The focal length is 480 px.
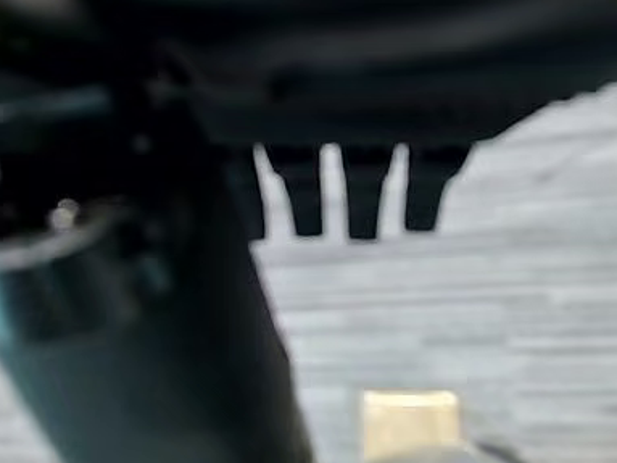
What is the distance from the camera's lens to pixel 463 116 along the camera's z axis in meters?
0.070

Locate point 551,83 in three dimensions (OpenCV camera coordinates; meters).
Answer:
(0.032, -0.020, 0.062)

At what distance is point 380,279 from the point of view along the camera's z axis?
704mm

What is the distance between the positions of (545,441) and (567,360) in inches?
3.99

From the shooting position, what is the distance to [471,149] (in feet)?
0.314

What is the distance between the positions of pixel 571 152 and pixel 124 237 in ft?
2.343

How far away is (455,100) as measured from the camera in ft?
0.215

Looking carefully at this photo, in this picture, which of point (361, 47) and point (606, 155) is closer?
point (361, 47)

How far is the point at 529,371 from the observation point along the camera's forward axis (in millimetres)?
584

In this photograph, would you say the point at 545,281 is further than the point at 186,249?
Yes

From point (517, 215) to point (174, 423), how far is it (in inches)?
25.92

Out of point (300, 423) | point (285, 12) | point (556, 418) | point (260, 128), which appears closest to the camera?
point (285, 12)

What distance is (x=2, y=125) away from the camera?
7.2 centimetres

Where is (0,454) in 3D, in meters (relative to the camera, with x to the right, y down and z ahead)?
(-0.506, 0.370, 0.857)

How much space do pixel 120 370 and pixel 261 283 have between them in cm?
2.8

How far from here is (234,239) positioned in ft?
0.267

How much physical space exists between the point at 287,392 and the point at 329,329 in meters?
0.624

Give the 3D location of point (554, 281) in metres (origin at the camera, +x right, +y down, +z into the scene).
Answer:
(0.324, 0.066, 0.608)

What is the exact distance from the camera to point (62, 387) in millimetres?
74

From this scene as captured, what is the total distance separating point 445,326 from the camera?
64.5 centimetres

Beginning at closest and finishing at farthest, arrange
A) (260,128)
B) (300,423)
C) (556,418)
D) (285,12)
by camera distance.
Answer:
(285,12)
(260,128)
(300,423)
(556,418)

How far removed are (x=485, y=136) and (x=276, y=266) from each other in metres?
0.713

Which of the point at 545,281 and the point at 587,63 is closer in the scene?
the point at 587,63
